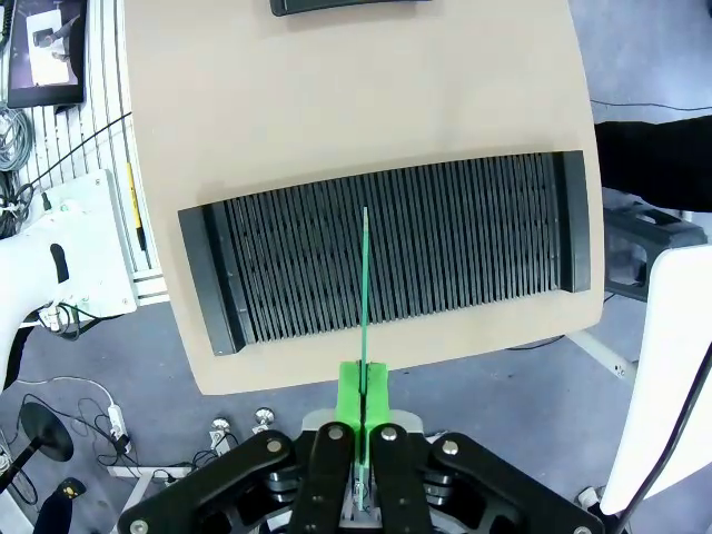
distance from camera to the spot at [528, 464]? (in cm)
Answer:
170.2 centimeters
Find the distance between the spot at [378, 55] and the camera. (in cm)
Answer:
42.4 centimeters
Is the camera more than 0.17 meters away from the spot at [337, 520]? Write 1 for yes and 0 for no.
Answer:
0
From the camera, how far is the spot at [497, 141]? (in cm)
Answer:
45.7 centimeters
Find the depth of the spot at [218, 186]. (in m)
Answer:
0.454 meters
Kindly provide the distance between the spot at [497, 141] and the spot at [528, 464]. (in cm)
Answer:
179.9 centimeters
